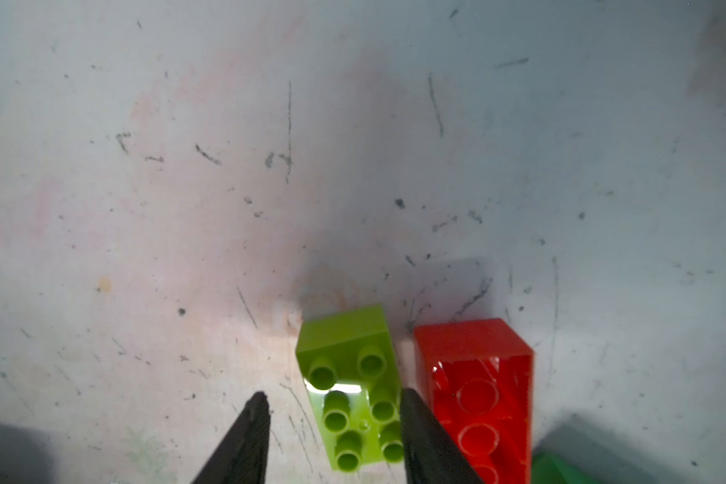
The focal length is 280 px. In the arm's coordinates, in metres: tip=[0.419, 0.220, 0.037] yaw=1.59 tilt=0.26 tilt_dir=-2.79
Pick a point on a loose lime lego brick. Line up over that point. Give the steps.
Loose lime lego brick: pixel (349, 386)
Going straight down, the gripper lands at: (329, 402)
Error right in the picture ≈ 0.007 m
Error up in the picture ≈ 0.005 m
Picture right, in the arm's axes = (cos(yaw), sin(yaw)) = (cos(1.59), sin(1.59)) = (-0.019, 1.000)
Picture up, in the arm's axes = (-sin(yaw), cos(yaw)) = (-1.000, -0.019)
Move = error right × picture right + error up × picture up = 0.007 × (-0.019, 1.000) + 0.005 × (-1.000, -0.019) = (-0.005, 0.007) m
New position = tip + move = (0.419, 0.220) + (-0.005, 0.007) = (0.414, 0.227) m
Length of the move = √((-0.005)² + 0.007²) = 0.009 m
Lined up to begin with (within 0.02 m)? 0.009 < 0.02, so yes
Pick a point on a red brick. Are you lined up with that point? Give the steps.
Red brick: pixel (478, 372)
Going straight down, the gripper lands at: (329, 402)
Error right in the picture ≈ 0.047 m
Error up in the picture ≈ 0.012 m
Picture right, in the arm's axes = (cos(yaw), sin(yaw)) = (cos(1.59), sin(1.59)) = (-0.019, 1.000)
Picture up, in the arm's axes = (-sin(yaw), cos(yaw)) = (-1.000, -0.019)
Move = error right × picture right + error up × picture up = 0.047 × (-0.019, 1.000) + 0.012 × (-1.000, -0.019) = (-0.013, 0.047) m
New position = tip + move = (0.419, 0.220) + (-0.013, 0.047) = (0.406, 0.267) m
Length of the move = √((-0.013)² + 0.047²) = 0.049 m
Lined up (within 0.02 m)? 0.049 ≥ 0.02, so no
